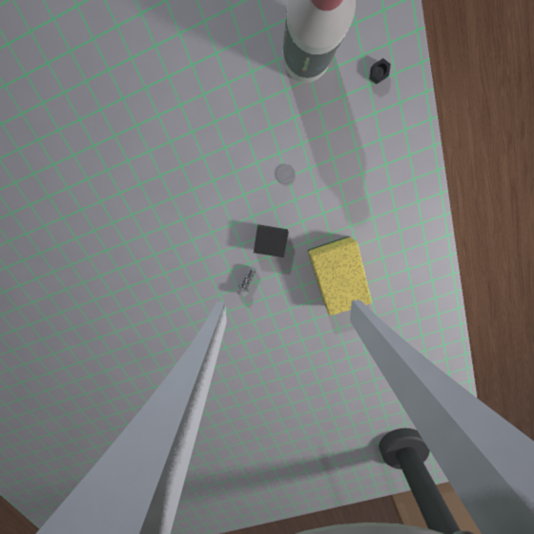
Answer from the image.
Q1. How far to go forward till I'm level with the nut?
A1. 19.4cm

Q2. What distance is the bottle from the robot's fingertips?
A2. 22.8cm

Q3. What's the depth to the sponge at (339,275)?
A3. 34.4cm

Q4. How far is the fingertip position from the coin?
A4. 22.6cm

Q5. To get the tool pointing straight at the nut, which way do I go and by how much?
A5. 12.4cm right, 20.6cm up

